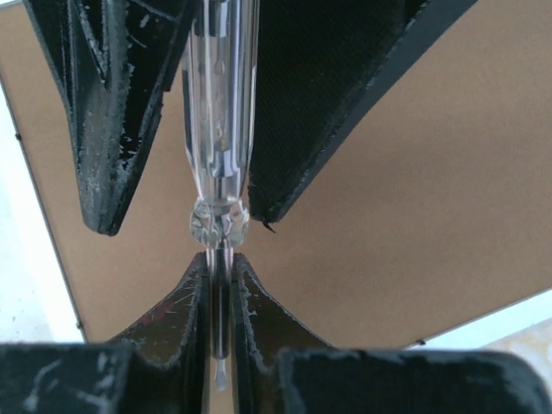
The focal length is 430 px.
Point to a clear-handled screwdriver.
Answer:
(220, 114)

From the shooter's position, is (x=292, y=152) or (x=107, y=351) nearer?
(x=107, y=351)

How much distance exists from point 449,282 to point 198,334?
0.27m

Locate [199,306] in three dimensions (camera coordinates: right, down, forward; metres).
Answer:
(-0.018, 0.023, 0.100)

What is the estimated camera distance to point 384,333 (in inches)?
11.70

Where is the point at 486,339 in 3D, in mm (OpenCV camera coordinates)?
(146, 92, 313)

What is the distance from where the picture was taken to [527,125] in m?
0.35

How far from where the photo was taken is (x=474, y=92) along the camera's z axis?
344 mm

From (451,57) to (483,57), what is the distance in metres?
0.03

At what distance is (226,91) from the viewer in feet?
0.28

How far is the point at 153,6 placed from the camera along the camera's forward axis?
0.196 feet

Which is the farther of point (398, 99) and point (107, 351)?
point (398, 99)

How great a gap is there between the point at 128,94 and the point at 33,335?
272 mm

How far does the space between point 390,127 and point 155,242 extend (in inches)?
7.26

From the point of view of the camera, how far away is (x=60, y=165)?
0.925 feet

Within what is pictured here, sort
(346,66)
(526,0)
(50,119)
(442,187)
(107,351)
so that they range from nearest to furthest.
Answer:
(107,351) < (346,66) < (50,119) < (442,187) < (526,0)

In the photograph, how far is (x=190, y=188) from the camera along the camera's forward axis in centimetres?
28.6

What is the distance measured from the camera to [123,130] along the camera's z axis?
7.4 centimetres
